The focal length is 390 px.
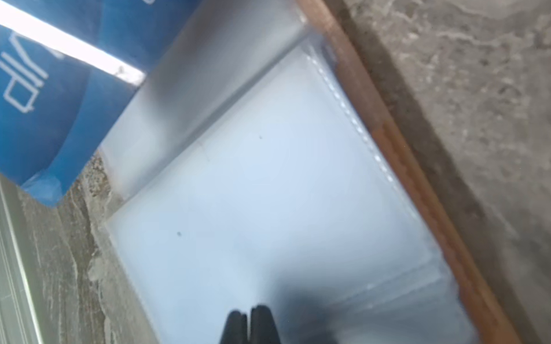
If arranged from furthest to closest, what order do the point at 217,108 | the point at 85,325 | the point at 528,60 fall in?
the point at 85,325 > the point at 217,108 > the point at 528,60

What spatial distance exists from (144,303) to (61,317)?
9.2 centimetres

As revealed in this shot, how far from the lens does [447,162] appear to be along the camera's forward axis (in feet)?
0.292

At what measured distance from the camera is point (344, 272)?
0.091 meters

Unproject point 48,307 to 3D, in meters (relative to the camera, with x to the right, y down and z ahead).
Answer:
(-0.116, 0.064, 0.201)

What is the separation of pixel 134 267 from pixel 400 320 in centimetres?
8.4

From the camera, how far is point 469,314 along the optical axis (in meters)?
0.082

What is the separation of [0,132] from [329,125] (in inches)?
3.30

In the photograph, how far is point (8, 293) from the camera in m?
0.229

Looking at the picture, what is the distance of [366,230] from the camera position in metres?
0.086

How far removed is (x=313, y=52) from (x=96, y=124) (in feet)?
0.183

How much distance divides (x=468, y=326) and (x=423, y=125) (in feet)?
0.125

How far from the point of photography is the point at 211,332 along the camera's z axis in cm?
11.8

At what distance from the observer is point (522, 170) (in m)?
0.082

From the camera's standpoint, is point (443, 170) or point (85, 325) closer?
point (443, 170)

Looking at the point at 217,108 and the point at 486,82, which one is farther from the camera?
the point at 217,108

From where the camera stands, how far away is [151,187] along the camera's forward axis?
0.398ft

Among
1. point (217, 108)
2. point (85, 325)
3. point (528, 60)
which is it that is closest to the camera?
point (528, 60)

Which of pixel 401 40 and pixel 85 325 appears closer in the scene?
pixel 401 40

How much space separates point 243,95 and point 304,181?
0.027m

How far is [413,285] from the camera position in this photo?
0.084 meters

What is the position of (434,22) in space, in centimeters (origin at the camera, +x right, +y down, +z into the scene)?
(3.5, -3.2, 8.6)

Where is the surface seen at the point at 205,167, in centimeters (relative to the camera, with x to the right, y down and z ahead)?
(-2.0, -0.2, 10.8)
